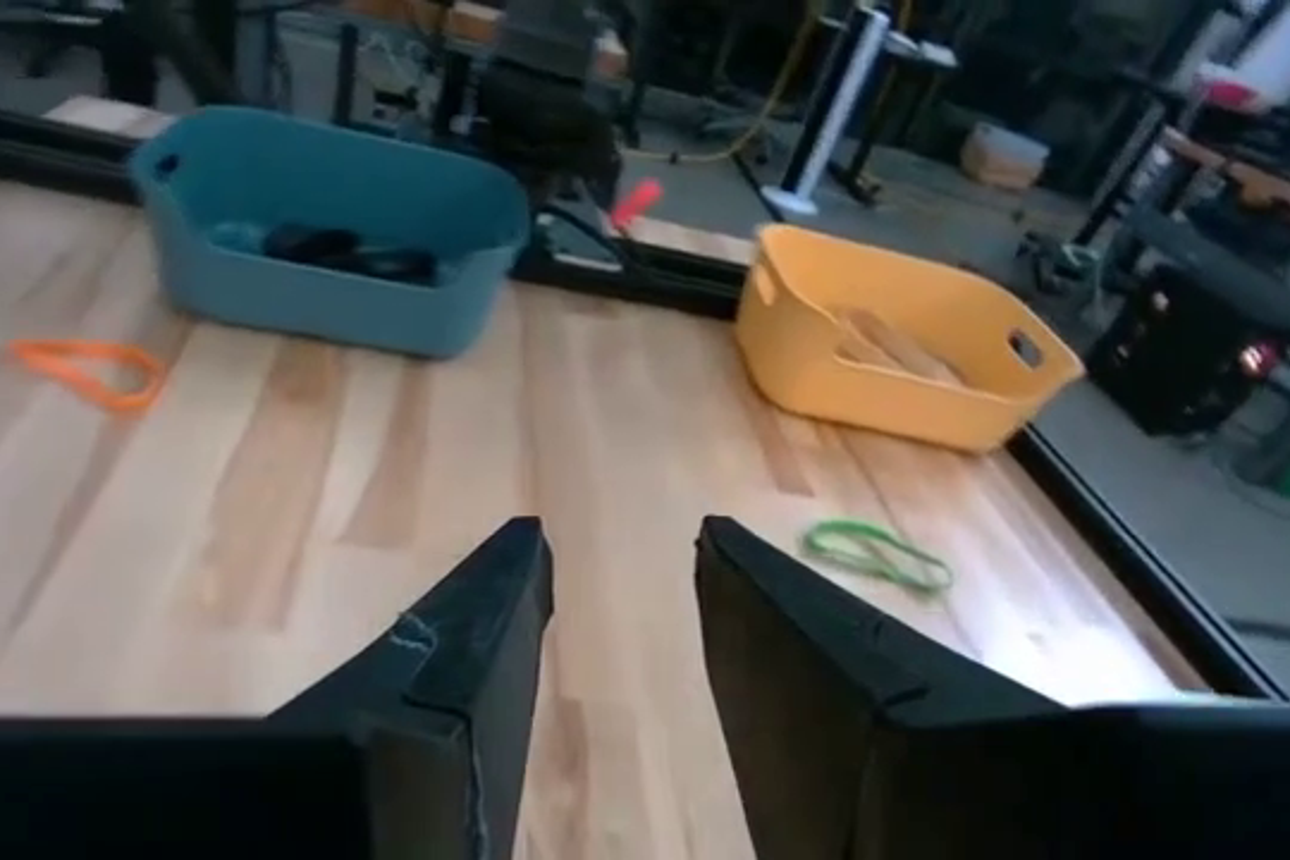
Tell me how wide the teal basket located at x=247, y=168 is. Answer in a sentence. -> My estimate is 0.19 m.
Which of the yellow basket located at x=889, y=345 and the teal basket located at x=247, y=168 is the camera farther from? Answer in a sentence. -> The yellow basket is further.
